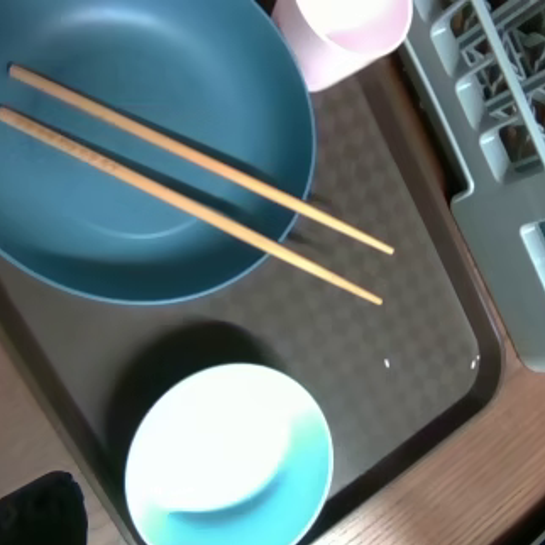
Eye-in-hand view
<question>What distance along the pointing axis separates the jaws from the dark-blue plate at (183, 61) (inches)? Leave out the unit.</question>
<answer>12.2</answer>
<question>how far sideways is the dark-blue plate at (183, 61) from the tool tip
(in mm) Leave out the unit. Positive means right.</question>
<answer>-97</answer>
